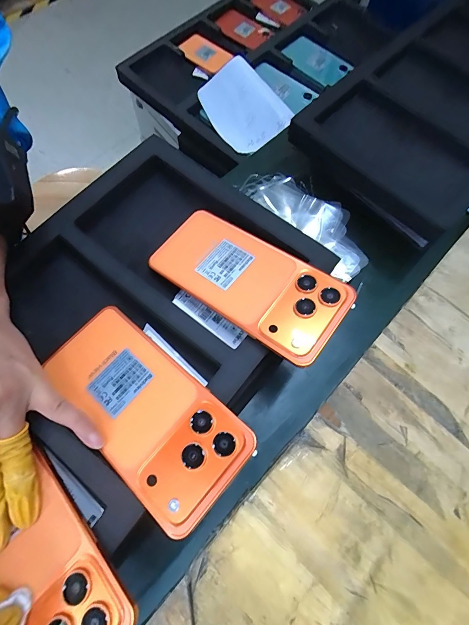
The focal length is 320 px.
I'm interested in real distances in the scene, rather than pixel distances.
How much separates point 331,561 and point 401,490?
99 millimetres

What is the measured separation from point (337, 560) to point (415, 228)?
37.6cm

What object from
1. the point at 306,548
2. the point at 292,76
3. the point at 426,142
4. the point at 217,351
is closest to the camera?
the point at 217,351

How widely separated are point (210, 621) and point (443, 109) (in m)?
0.67

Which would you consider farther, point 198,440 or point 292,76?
point 292,76

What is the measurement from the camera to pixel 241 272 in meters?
0.26

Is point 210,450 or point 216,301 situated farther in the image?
point 216,301

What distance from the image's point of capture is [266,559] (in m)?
0.30

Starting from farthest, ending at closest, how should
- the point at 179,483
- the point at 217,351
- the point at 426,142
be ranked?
the point at 426,142 > the point at 217,351 > the point at 179,483

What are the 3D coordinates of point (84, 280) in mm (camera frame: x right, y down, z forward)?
(-129, -28, 273)

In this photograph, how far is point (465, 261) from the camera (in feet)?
1.50

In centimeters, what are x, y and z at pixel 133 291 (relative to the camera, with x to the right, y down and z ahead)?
(-8.1, -1.7, 25.5)

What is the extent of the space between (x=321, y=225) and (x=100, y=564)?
41.7 cm

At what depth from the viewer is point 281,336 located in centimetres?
23.2

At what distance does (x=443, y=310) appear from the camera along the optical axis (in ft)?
1.36

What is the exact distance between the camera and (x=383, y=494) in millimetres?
322

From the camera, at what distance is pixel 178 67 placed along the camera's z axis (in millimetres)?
785

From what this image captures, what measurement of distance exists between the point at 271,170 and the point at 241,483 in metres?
0.44

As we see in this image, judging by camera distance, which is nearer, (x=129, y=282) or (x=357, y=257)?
(x=129, y=282)

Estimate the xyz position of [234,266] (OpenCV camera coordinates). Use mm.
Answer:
(0, -38, 265)

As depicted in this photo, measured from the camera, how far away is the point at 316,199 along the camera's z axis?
0.43 m

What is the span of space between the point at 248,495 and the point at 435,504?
193 millimetres

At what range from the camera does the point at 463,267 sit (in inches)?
17.83
